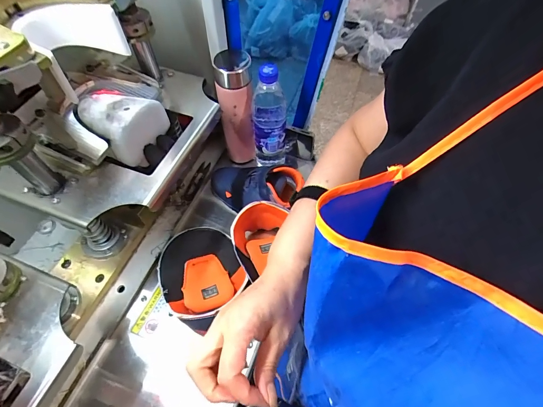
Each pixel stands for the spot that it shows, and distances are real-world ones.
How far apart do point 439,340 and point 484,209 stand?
79 millimetres

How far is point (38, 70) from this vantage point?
0.311 m

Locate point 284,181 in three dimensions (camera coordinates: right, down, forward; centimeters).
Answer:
(2.6, -4.3, 59.1)

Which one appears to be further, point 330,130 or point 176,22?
point 330,130

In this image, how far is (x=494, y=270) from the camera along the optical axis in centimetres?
16.4

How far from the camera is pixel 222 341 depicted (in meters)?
0.274

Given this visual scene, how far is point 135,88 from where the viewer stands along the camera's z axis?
485 mm

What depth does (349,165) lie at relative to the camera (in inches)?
14.07

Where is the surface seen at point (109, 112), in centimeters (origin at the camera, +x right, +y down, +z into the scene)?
(-22.3, -12.6, 42.2)

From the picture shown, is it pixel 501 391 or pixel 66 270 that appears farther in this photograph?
pixel 66 270

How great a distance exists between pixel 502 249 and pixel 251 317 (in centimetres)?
19.0

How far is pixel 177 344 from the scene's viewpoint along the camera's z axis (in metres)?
0.587

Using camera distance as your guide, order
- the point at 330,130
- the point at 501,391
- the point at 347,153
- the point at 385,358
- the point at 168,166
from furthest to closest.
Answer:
the point at 330,130
the point at 168,166
the point at 347,153
the point at 385,358
the point at 501,391

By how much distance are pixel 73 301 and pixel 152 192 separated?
24.4 centimetres

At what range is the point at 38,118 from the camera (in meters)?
0.422

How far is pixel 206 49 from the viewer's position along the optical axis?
68.3 centimetres

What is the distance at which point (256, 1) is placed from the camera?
222.7 centimetres

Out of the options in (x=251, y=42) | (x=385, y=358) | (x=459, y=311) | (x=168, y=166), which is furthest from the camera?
(x=251, y=42)

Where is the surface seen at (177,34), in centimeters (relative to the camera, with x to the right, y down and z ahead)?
(-18.2, -32.9, 59.4)

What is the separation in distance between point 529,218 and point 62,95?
44.0cm

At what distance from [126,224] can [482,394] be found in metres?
0.565

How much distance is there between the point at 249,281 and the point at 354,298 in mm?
288
